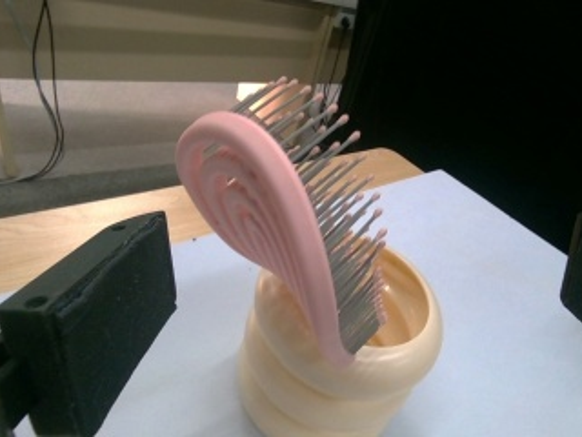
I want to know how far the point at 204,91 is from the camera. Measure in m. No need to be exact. approx. 2.28 metres
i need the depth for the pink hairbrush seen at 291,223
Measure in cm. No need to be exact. approx. 9 centimetres
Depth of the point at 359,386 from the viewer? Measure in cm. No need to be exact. approx. 18 centimetres
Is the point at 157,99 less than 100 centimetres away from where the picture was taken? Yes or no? no
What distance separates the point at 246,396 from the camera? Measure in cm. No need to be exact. approx. 23 centimetres
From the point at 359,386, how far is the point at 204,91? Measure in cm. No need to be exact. approx. 231 centimetres
